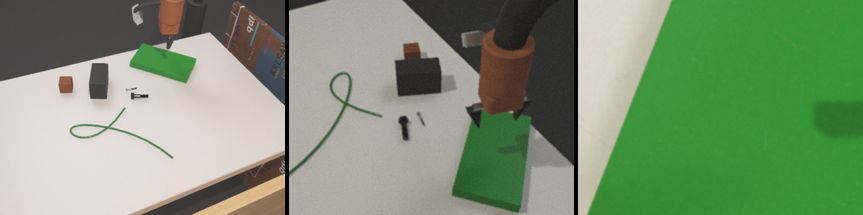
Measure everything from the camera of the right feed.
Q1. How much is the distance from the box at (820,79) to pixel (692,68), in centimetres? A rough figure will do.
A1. Close to 5 centimetres.

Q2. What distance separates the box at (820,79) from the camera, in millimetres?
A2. Maybe 185 millimetres.

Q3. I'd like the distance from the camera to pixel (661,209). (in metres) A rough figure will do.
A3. Approximately 0.22 metres.

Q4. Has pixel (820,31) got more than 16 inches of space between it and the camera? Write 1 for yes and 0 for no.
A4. 0

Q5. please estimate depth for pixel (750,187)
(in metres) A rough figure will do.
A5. It's about 0.21 metres away.

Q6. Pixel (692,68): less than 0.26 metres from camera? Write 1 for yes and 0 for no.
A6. 1

